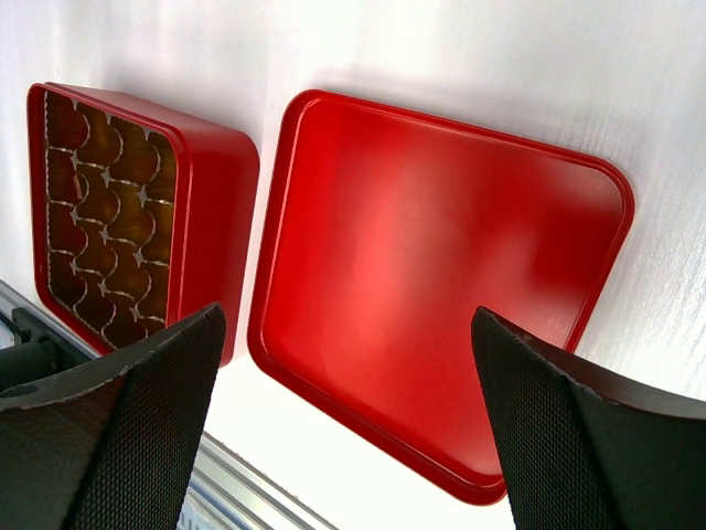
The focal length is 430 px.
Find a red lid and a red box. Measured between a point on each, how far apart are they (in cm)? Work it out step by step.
Red lid: at (410, 220), depth ≈ 22.8 cm
Red box: at (143, 187), depth ≈ 27.3 cm
Offset in the image plane ≈ 16.6 cm
Depth offset = 27.3 − 22.8 = 4.5 cm
Straight-line distance = √(offset in the image plane² + depth offset²) = √(16.6² + 4.5²) = 17.2 cm
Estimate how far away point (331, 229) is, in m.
0.257
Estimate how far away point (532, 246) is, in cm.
19.7
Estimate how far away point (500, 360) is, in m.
0.119
